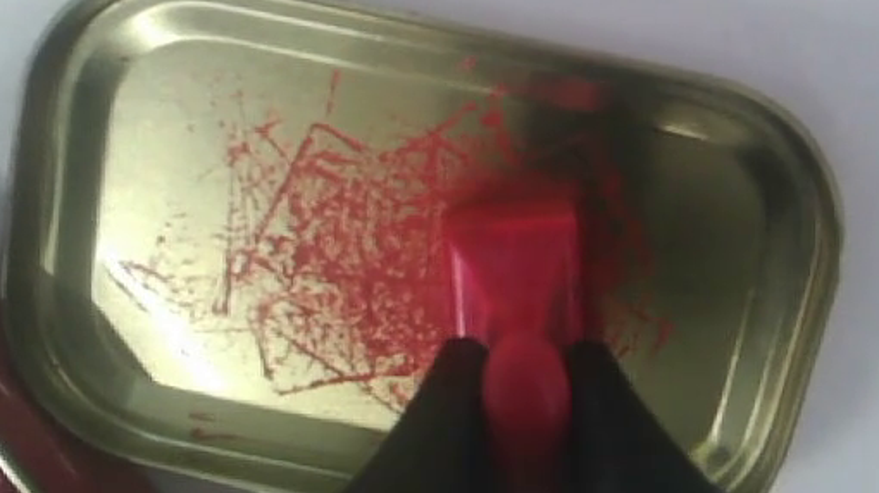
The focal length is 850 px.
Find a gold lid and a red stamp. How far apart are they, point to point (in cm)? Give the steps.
Gold lid: pixel (157, 164), depth ≈ 15.0 cm
Red stamp: pixel (517, 266), depth ≈ 11.6 cm
Gap in the image plane ≈ 6.5 cm
Depth gap = 15.0 − 11.6 = 3.4 cm
Total distance = √(gap in the image plane² + depth gap²) = √(6.5² + 3.4²) = 7.3 cm
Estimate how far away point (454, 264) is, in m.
0.120
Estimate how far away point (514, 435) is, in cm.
10.2
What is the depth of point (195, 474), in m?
0.155
